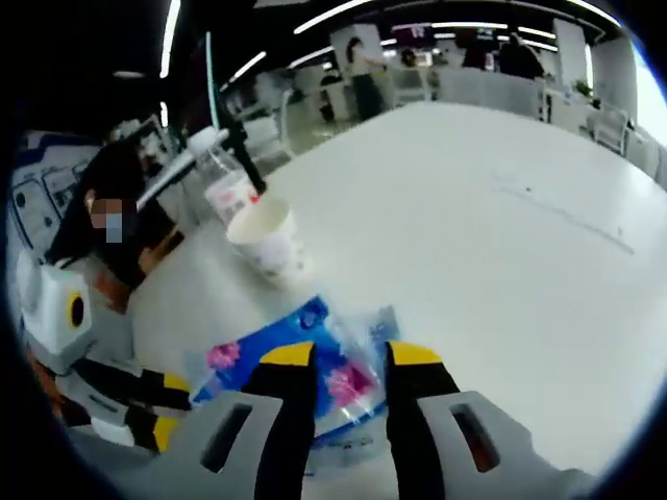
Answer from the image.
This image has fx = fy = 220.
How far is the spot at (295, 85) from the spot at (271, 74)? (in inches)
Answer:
23.3 in
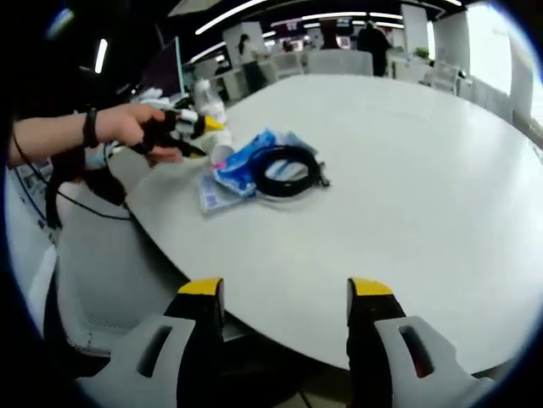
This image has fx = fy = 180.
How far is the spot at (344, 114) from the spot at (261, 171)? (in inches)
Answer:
12.1 in
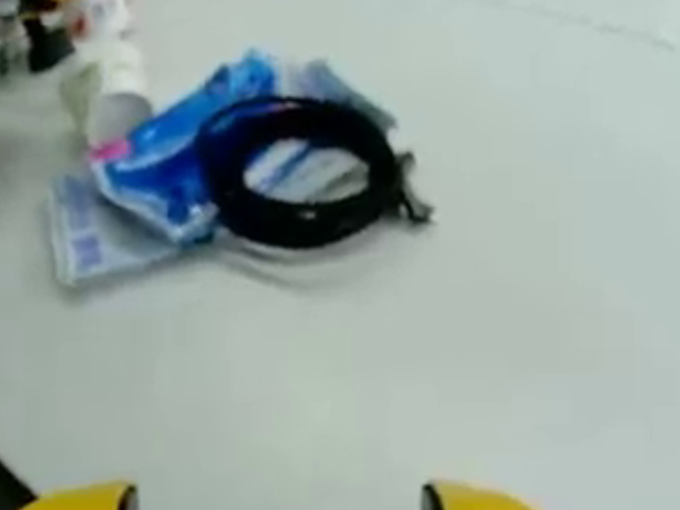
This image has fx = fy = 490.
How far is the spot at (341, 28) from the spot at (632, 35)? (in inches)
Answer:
12.1 in
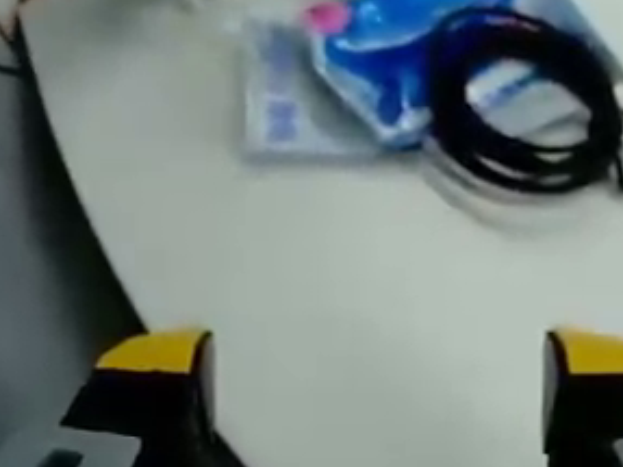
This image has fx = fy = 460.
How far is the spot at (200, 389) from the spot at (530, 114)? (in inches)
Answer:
8.0 in
